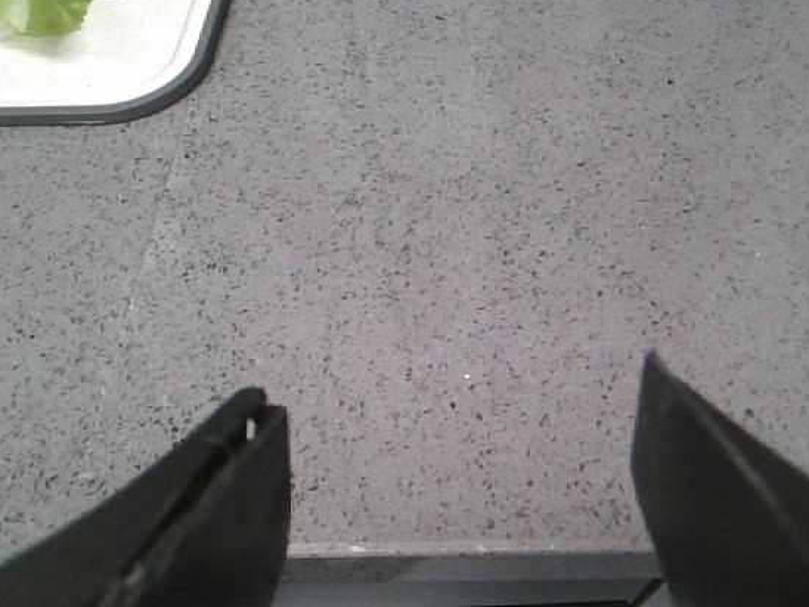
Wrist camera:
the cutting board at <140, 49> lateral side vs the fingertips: left
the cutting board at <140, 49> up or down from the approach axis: up
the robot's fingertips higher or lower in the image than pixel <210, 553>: higher
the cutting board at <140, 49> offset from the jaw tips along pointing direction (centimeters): 28.4
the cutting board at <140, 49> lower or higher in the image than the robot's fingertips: higher
